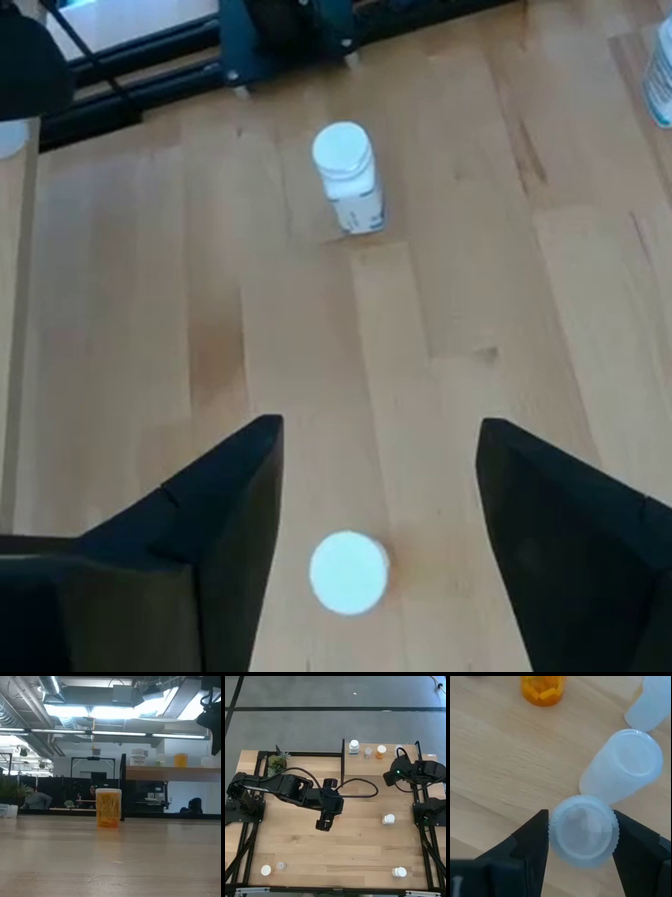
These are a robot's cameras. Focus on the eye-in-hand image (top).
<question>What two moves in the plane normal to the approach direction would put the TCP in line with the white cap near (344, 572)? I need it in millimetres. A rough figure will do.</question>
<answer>left 2 mm, down 185 mm</answer>
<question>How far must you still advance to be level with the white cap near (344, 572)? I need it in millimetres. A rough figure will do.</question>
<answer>approx. 181 mm</answer>
